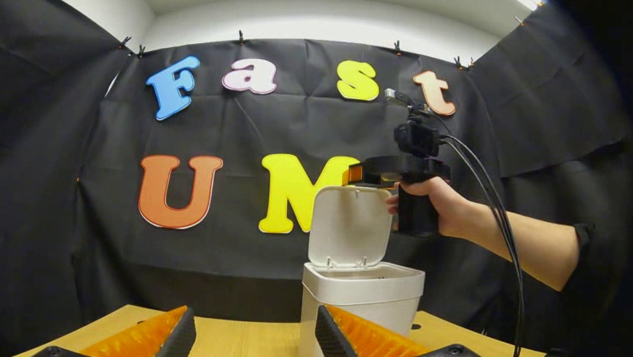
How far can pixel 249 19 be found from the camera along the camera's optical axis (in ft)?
4.251

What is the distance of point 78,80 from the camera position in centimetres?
59.4

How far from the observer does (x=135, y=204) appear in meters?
0.677

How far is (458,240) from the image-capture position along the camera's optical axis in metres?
0.841

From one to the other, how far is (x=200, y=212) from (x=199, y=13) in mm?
1657

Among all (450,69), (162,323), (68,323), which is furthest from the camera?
(450,69)

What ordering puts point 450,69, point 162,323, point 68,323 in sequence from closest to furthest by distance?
1. point 162,323
2. point 68,323
3. point 450,69

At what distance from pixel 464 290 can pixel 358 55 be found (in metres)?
1.162

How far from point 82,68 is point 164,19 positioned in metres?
1.090

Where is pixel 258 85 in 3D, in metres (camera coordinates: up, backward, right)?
(0.407, -0.904, -0.203)

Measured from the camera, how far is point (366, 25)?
1.301 m

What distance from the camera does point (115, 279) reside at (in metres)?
0.594

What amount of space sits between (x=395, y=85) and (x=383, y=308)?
986 millimetres

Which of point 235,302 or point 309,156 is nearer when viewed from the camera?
point 235,302

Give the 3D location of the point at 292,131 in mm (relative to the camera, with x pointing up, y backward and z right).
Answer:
(183, -859, -78)

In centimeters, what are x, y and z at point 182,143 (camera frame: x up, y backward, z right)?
(14.8, -78.6, -45.1)

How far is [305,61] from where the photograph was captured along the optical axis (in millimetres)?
978

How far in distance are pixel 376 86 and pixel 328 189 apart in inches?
28.16

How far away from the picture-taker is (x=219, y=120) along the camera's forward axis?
83.4cm

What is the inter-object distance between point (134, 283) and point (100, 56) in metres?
1.095

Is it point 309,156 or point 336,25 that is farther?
point 336,25

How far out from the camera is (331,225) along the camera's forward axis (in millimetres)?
514

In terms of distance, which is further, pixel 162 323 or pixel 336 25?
pixel 336 25
